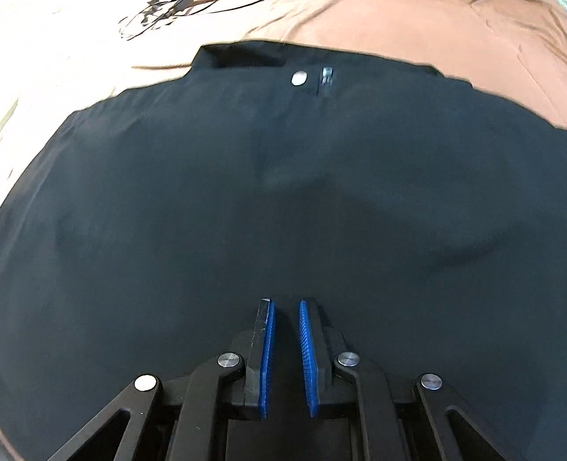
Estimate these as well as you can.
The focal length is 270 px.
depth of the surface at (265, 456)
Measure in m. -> ~0.079 m
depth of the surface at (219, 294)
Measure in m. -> ~0.117 m
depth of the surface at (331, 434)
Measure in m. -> ~0.081 m
